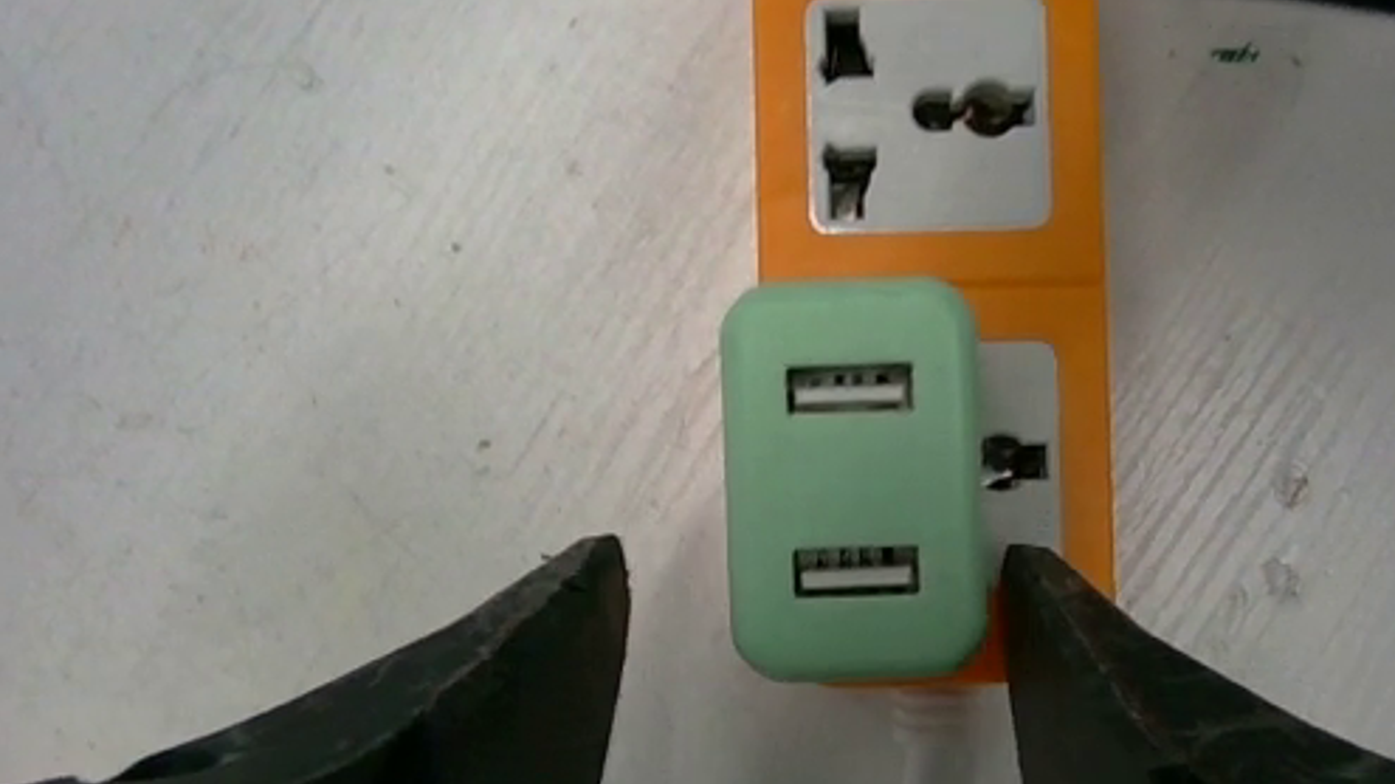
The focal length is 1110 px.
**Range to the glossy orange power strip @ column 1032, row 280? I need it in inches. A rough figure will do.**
The camera is separated from the glossy orange power strip @ column 1032, row 280 by 6 in.

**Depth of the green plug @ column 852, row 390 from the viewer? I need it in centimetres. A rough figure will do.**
From where the picture was taken, the green plug @ column 852, row 390 is about 11 cm away.

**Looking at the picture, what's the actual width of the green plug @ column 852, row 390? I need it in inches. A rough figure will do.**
Edge to edge, the green plug @ column 852, row 390 spans 1 in.

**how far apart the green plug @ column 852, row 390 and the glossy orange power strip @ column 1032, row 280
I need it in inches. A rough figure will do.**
The estimated distance from the glossy orange power strip @ column 1032, row 280 to the green plug @ column 852, row 390 is 2 in.

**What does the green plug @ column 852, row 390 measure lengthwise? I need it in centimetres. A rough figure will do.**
The true length of the green plug @ column 852, row 390, not its pixel size, is 4 cm.

